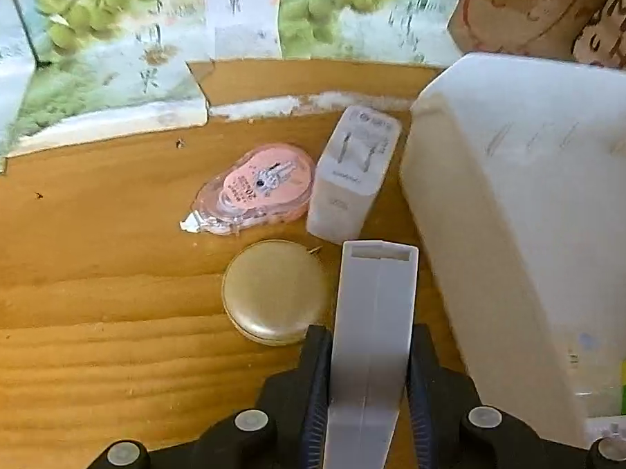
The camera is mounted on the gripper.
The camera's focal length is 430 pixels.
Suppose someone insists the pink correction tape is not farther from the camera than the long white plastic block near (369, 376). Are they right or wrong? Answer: Wrong.
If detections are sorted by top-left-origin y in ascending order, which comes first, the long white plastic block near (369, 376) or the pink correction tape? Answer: The pink correction tape.
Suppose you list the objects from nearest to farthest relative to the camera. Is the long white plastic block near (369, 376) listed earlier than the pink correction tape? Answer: Yes.
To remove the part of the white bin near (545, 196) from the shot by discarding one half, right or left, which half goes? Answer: Right.
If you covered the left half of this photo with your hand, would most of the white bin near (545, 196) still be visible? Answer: Yes.
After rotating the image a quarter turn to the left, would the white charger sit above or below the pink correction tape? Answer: Above.
